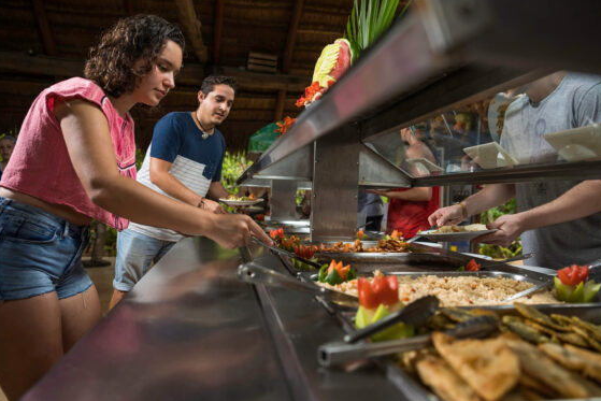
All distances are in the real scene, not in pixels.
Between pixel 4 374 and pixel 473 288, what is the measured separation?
5.07ft

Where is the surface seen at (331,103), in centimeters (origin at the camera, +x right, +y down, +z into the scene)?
(6, -19, 76)

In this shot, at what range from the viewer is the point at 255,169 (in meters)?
2.31

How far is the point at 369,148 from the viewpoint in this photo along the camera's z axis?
7.32 feet

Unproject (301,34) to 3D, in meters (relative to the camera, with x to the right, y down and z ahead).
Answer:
(0.02, -3.15, 7.31)

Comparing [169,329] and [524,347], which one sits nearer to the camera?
[524,347]

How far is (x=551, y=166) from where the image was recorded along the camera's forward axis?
1371 millimetres

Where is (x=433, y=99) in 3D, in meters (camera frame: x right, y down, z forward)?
(0.43, -0.33, 1.24)

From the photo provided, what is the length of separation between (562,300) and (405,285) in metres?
0.42

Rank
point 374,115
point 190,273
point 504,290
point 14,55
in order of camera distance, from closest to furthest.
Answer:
point 504,290 < point 190,273 < point 374,115 < point 14,55

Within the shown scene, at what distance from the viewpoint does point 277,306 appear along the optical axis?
35.9 inches

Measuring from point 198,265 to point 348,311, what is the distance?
998mm

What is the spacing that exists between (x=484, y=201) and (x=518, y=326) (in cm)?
169

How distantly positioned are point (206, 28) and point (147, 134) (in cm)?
287

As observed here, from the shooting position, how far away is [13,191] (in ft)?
4.27

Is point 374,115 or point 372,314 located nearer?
point 372,314

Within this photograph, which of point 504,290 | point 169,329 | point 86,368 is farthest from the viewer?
point 504,290

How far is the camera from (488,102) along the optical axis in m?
1.43

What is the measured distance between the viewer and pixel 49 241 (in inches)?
52.7

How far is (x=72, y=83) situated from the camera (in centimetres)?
125

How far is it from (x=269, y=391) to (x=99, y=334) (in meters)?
0.46

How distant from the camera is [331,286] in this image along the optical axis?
1159 mm

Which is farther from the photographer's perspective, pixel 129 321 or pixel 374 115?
pixel 374 115
